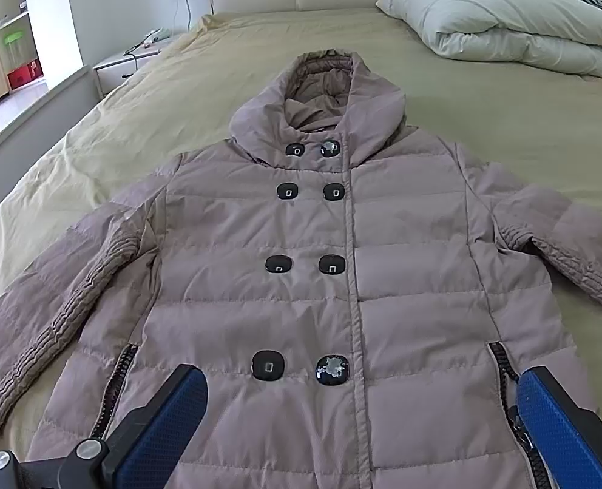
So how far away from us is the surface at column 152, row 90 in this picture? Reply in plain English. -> The range from the camera to the surface at column 152, row 90 is 87.1 centimeters.
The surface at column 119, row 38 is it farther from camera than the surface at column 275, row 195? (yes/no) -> Yes.
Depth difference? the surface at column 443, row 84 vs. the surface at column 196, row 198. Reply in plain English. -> The camera's distance to the surface at column 443, row 84 is greater than its distance to the surface at column 196, row 198 by 31.0 centimeters.
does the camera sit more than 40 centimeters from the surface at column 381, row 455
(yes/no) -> No.
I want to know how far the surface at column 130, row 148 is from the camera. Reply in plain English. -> The surface at column 130, row 148 is at a depth of 61.9 centimeters.
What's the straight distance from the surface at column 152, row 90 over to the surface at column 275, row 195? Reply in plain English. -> The straight-line distance between the surface at column 152, row 90 and the surface at column 275, row 195 is 66.1 centimeters.
